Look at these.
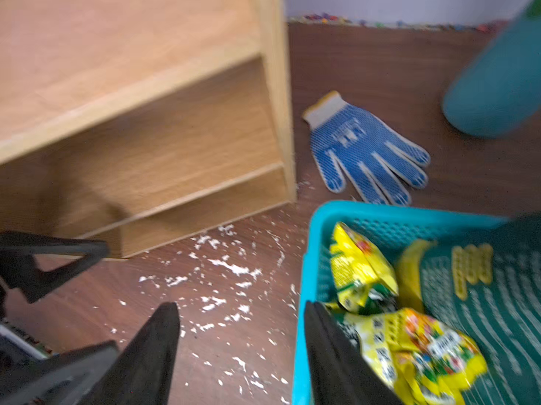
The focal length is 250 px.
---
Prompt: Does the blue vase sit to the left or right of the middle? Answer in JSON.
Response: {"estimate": "right"}

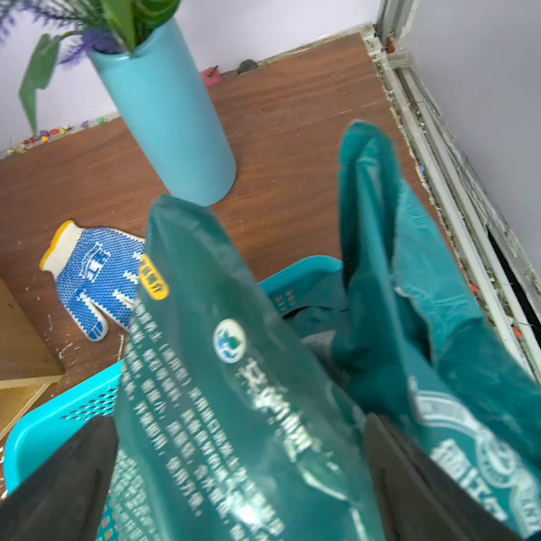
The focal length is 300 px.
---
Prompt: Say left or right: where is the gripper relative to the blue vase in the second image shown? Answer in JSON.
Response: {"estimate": "right"}

